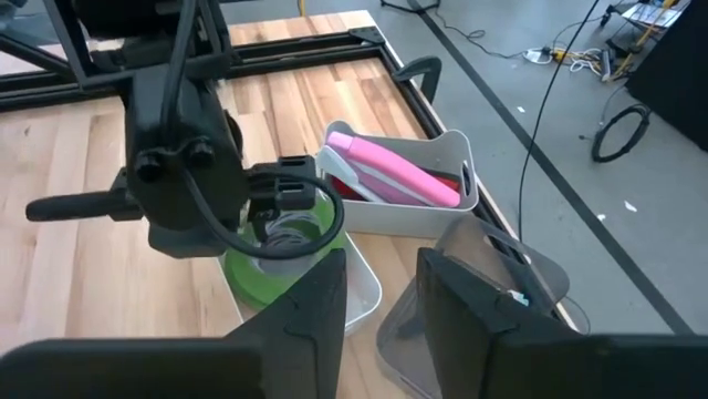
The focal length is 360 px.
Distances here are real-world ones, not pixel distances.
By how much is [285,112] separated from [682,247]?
5.887 ft

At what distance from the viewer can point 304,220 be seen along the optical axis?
41.1cm

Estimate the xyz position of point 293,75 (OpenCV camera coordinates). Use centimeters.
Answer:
(-11.0, -23.7, 67.7)

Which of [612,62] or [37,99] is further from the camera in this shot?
[612,62]

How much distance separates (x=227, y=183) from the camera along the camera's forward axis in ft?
0.678

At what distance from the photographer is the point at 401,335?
403 millimetres

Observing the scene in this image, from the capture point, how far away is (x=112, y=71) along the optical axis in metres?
0.196

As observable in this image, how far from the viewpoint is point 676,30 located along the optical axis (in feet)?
5.882

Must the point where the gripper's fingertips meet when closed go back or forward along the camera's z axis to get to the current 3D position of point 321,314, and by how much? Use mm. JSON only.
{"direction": "back", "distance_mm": 44}

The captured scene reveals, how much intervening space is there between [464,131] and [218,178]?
1814mm

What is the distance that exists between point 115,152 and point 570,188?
70.18 inches

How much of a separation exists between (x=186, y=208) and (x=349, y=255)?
0.725 feet

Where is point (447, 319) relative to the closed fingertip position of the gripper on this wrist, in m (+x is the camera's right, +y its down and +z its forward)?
(0.011, 0.008, -0.028)

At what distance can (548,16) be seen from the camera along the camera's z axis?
8.564ft

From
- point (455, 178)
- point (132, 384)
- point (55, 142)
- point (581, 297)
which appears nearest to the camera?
point (132, 384)

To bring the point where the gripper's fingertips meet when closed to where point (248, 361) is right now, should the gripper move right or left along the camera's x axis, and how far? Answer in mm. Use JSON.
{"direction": "left", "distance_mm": 21}

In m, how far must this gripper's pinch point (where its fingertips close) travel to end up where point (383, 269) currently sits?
0.357

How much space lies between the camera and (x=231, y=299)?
1.392 feet

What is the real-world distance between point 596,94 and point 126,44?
2.526 m

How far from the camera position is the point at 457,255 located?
18.54 inches

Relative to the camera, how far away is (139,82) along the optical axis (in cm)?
18.6

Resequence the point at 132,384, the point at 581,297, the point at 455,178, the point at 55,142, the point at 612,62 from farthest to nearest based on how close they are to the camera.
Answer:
the point at 612,62
the point at 581,297
the point at 55,142
the point at 455,178
the point at 132,384

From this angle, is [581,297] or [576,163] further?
[576,163]

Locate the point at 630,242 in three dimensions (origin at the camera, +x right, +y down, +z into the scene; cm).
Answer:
(118.6, 17.4, 151.0)

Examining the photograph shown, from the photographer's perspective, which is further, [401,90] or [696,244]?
[696,244]

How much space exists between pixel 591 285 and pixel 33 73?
1.760 metres

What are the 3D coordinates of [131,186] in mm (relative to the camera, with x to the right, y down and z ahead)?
(-113, -7, 183)
